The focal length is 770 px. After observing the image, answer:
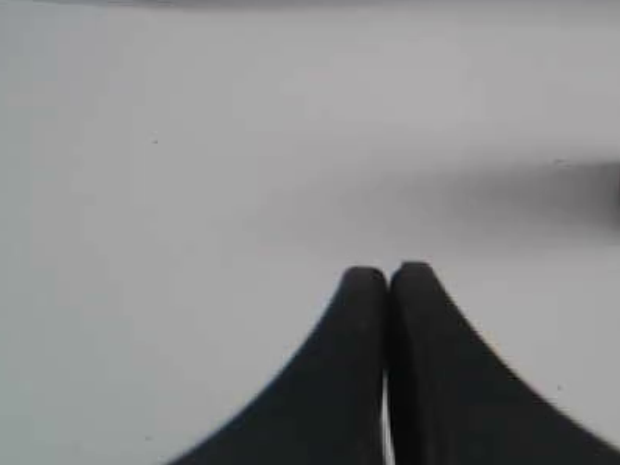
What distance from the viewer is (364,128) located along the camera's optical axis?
466 mm

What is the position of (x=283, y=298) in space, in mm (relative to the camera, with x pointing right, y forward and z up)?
(-12, 362, -30)

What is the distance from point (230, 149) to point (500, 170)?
0.161 metres

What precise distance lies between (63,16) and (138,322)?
37.9cm

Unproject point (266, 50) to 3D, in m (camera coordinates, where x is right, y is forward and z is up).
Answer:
(-0.033, 0.562, 0.134)

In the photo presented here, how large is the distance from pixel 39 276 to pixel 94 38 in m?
0.276

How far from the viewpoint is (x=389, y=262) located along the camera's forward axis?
1.220ft

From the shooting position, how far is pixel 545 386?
30.8 cm

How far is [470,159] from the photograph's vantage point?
43.1 centimetres

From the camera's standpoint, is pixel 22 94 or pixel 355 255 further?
pixel 22 94

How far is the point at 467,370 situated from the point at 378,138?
0.379 metres

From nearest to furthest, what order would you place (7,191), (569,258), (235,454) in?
1. (235,454)
2. (569,258)
3. (7,191)

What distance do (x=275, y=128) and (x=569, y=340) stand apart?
22.9cm

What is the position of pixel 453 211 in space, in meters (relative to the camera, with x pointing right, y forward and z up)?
(0.075, 0.397, 0.011)

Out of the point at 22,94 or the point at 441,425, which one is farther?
the point at 22,94

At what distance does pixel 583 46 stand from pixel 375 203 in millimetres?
227

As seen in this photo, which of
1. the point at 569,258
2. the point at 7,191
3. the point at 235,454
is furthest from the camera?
the point at 7,191

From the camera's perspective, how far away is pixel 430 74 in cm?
51.1

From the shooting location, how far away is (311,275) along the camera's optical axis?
0.372 meters

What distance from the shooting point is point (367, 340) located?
0.098 metres

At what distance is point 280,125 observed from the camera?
479 mm

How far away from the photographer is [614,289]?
1.125 ft

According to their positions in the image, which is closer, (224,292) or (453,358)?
(453,358)
